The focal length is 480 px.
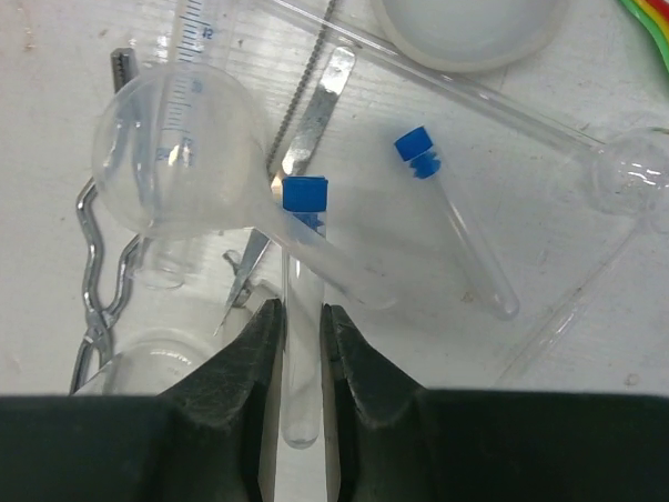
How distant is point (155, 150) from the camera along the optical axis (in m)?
0.17

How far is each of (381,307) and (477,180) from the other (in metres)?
0.06

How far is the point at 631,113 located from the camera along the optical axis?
181 millimetres

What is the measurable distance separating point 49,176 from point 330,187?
0.12 m

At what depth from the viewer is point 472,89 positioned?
181mm

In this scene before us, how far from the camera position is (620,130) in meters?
0.18

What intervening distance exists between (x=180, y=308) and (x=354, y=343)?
12.4 centimetres

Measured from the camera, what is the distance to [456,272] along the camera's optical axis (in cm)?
19.9

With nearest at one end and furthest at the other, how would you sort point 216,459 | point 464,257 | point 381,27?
point 216,459, point 381,27, point 464,257

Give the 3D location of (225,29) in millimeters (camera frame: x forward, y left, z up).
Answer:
(178, 41, 83)

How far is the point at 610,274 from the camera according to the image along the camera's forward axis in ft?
0.64

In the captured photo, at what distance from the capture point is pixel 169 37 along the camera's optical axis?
0.18m

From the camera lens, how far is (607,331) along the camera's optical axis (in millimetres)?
202

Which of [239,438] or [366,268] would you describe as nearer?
[239,438]

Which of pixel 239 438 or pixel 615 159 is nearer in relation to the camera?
pixel 239 438

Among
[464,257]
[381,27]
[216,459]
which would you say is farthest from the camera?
[464,257]

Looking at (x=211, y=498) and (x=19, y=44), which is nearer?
(x=211, y=498)

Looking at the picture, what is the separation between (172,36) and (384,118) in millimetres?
87

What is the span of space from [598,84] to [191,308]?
0.598 feet

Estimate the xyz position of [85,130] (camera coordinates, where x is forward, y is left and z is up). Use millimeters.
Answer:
(190, 101, 49)

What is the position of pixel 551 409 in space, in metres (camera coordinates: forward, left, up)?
(0.034, -0.015, -0.011)

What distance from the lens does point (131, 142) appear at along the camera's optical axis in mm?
175

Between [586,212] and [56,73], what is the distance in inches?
8.51
